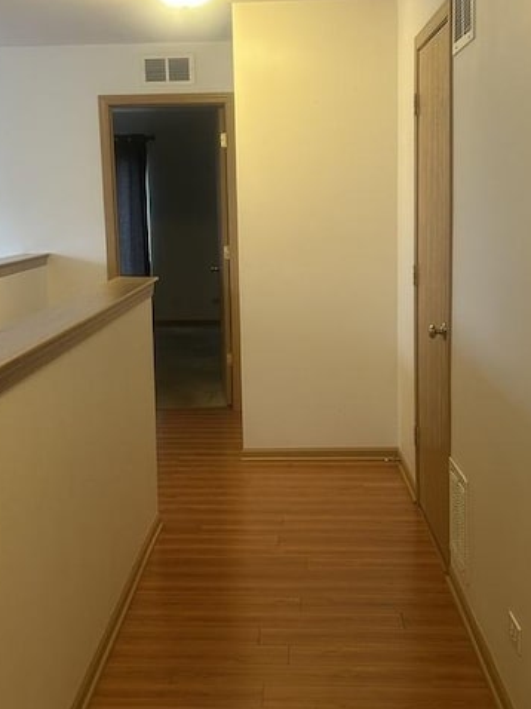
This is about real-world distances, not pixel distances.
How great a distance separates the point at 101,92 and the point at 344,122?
6.19 feet

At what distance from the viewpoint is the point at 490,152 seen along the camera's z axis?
2.62 metres

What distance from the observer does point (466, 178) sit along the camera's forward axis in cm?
297

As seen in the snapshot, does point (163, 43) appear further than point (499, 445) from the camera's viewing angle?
Yes

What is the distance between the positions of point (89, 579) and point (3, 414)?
955mm

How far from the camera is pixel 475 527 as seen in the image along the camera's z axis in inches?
117

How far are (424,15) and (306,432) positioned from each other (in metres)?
2.27

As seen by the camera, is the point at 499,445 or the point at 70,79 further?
the point at 70,79

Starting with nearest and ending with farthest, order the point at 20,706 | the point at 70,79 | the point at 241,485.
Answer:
the point at 20,706, the point at 241,485, the point at 70,79

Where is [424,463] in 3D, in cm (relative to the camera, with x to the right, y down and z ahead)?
(71, 48, 405)

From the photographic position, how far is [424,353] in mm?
4006

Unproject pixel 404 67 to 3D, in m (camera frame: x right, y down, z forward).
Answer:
(0.68, -1.42, 4.48)

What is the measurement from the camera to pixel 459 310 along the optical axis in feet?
10.3

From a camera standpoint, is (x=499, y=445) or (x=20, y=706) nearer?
(x=20, y=706)

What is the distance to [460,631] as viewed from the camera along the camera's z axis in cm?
305

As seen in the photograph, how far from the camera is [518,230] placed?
7.62 feet

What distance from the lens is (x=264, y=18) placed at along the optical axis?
15.2ft

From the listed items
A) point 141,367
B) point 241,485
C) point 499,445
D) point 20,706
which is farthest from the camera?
point 241,485

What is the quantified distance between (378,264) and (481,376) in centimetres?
211

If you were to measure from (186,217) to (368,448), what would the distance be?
17.7ft

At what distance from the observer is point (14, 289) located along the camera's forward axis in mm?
5345

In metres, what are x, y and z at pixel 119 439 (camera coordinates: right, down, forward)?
(-0.51, 0.30, 3.17)

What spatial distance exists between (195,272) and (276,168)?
17.4ft
